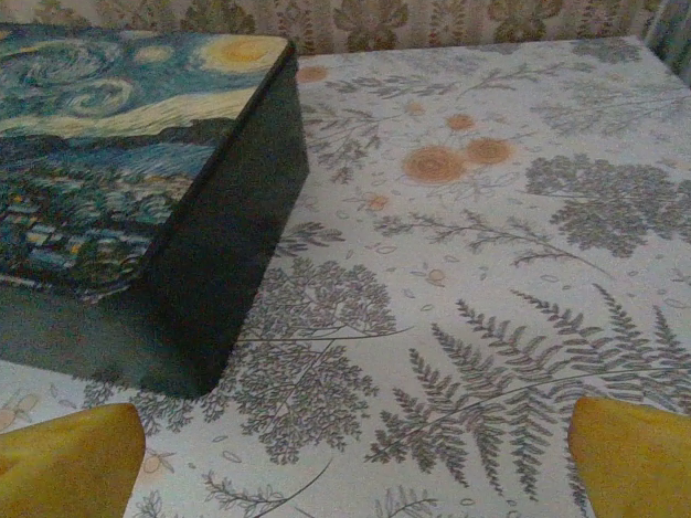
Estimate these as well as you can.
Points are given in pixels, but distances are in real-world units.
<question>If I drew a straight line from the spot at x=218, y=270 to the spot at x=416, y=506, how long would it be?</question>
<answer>about 12.2 cm</answer>
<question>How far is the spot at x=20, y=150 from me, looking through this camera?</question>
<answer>about 17.8 cm</answer>
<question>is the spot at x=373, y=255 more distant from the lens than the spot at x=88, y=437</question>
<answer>yes</answer>
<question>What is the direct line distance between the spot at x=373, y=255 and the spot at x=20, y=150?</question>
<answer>about 17.0 cm</answer>
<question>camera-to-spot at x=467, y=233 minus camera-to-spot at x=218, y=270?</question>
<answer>about 6.9 cm</answer>
